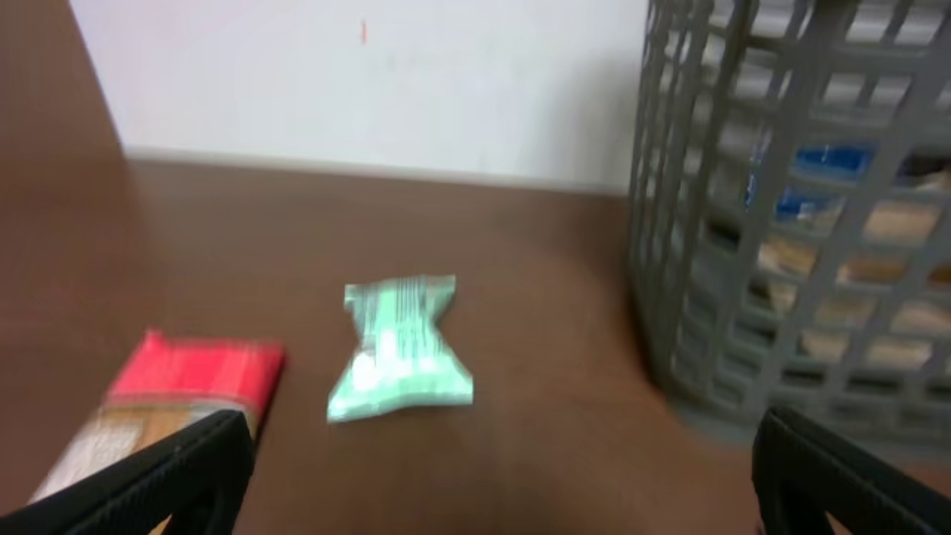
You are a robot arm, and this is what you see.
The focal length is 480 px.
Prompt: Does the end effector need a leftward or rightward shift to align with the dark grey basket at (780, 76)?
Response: Right

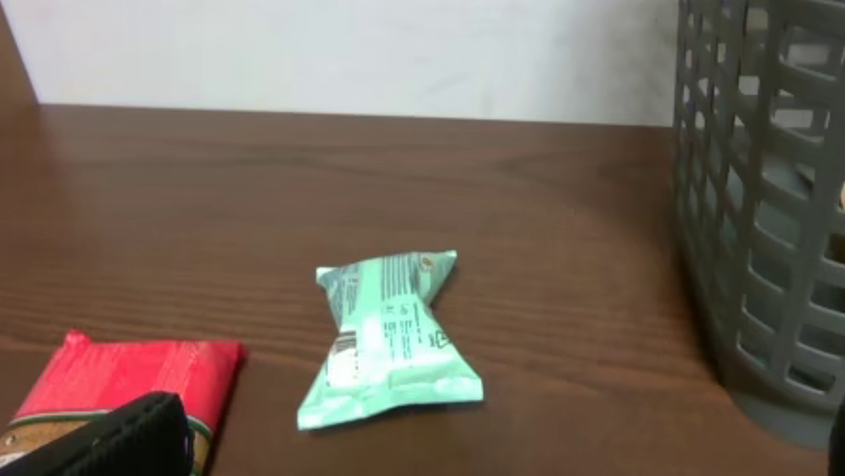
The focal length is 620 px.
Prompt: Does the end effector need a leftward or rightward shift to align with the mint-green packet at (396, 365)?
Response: Left

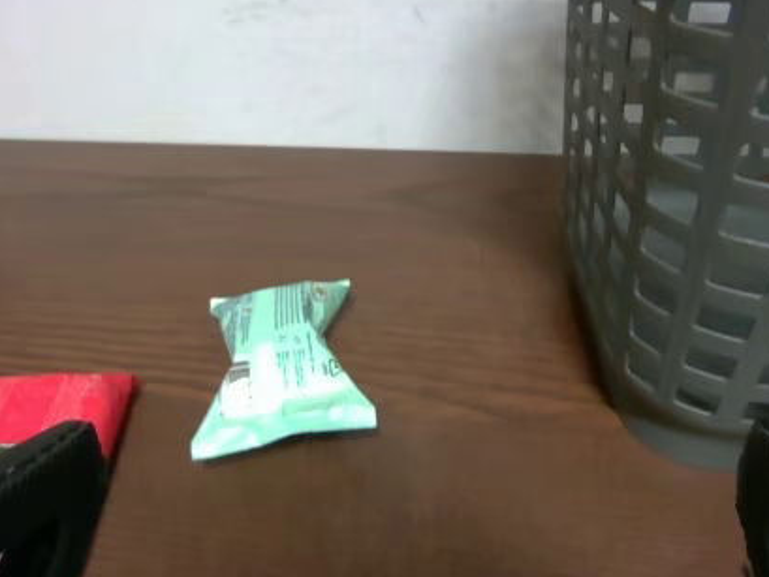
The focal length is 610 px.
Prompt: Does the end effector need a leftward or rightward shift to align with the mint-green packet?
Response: Left

